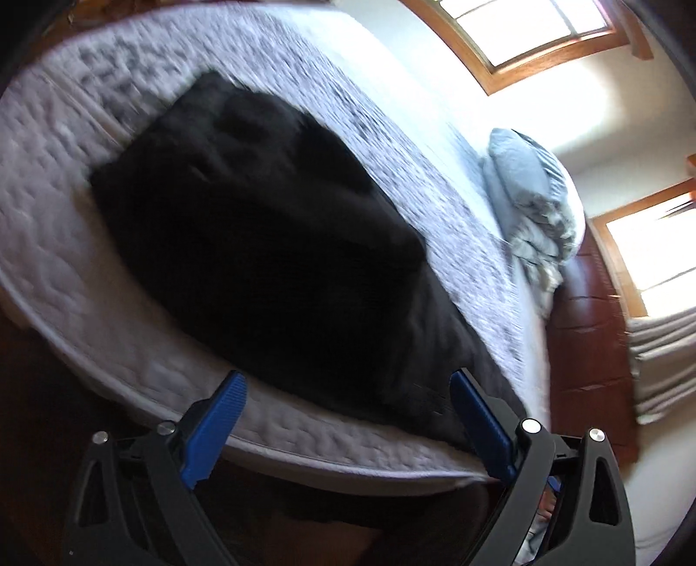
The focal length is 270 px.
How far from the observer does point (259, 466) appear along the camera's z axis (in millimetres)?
179

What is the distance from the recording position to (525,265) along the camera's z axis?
1122 millimetres

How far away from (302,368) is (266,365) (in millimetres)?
29

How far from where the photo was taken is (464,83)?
1.341m

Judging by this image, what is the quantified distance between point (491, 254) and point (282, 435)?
0.849 m

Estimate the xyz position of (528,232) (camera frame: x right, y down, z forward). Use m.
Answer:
(0.842, -0.296, 1.012)

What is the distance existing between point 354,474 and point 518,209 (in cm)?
125.6

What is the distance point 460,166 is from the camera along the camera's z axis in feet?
3.176

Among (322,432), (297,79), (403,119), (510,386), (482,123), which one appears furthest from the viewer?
(482,123)

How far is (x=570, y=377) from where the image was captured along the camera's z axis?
0.995 m

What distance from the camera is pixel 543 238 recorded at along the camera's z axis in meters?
1.045

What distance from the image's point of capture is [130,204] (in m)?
0.123

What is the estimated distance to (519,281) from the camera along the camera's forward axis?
100.3 cm

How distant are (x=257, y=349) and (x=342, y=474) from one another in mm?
152

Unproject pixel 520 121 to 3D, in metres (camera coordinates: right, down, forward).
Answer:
(1.375, -1.394, 1.456)

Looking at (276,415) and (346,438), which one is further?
(346,438)

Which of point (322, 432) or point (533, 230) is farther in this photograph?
point (533, 230)

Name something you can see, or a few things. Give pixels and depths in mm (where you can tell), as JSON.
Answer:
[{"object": "lavender quilt", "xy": [52, 244]}, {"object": "pillow", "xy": [527, 174], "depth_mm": 955}, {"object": "patterned quilt", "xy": [435, 187], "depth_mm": 631}]
